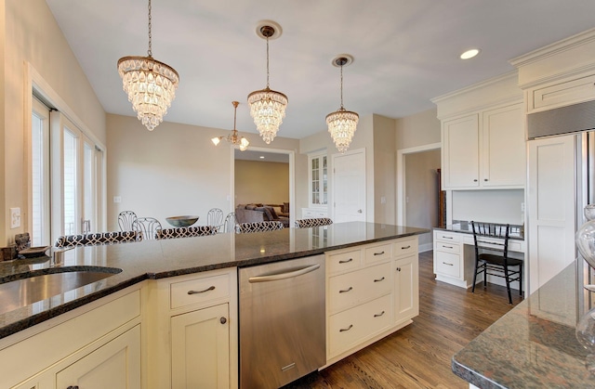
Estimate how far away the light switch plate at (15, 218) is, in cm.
146.5
